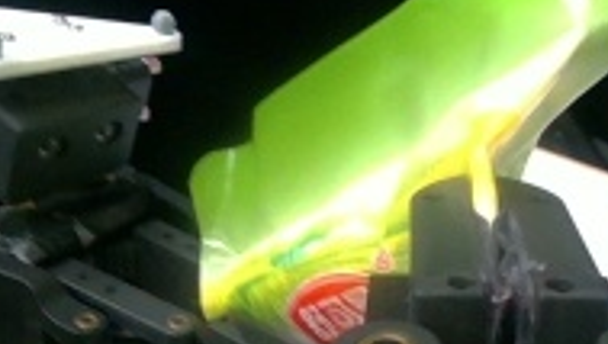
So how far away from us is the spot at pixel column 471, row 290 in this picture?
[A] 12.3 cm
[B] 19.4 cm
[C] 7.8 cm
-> C
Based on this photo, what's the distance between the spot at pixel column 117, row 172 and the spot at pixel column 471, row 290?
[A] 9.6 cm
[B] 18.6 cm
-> B
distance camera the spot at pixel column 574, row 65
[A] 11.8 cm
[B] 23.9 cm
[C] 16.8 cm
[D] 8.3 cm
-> A
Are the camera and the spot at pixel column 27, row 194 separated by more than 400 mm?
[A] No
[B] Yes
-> A
